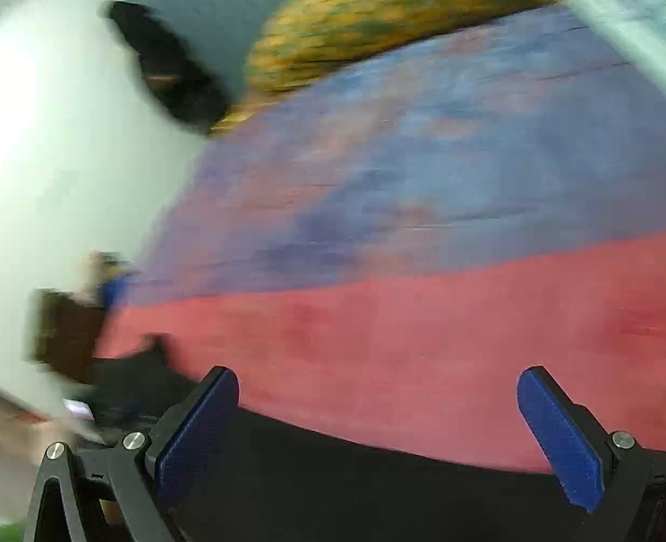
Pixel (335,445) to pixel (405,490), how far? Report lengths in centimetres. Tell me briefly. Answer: Straight line: 7.5 cm.
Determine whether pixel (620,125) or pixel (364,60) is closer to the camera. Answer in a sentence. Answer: Pixel (620,125) is closer to the camera.
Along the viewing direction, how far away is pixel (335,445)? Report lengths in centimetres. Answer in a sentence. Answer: That's 25.6 cm.
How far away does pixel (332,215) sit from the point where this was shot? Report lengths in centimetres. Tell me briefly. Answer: Estimated at 45.4 cm.
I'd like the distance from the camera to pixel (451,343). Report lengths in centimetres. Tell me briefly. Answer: Maybe 26.0 cm.
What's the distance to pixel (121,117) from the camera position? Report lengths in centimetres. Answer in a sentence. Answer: Its depth is about 183.5 cm.
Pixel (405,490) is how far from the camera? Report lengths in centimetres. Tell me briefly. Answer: Approximately 20.4 cm.
